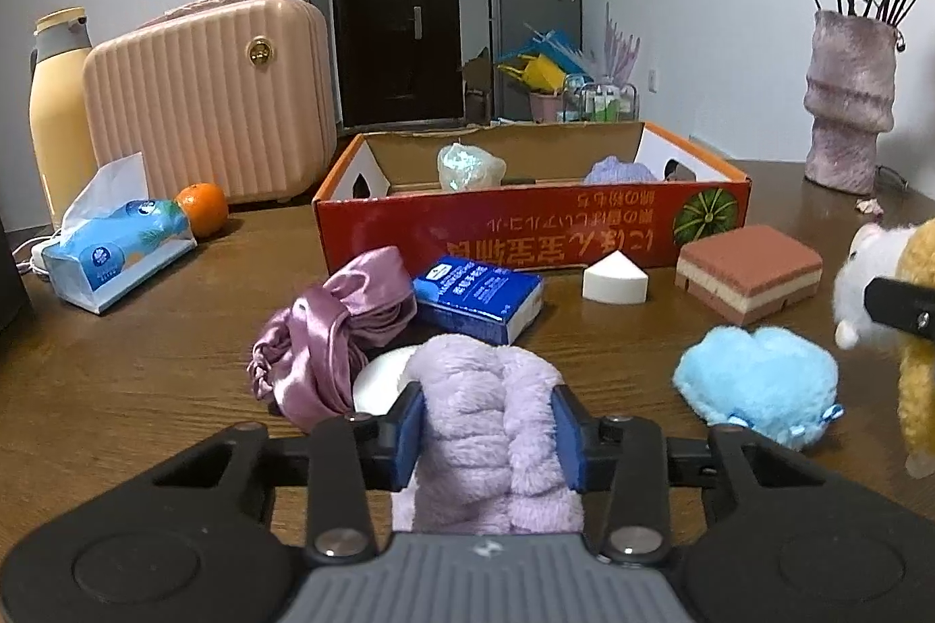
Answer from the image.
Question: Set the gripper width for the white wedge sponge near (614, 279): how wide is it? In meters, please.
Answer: I'd estimate 0.044 m.

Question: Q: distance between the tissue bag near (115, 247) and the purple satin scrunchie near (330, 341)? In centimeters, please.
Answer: Close to 28.3 cm.

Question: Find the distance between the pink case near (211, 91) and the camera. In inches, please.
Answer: That's 18.2 in.

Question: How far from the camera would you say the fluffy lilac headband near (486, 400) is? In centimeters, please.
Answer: That's 14.3 cm.

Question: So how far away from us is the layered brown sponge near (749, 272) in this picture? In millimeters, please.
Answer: 302 mm from the camera.

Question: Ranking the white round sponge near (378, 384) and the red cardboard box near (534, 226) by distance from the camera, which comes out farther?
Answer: The red cardboard box is farther.

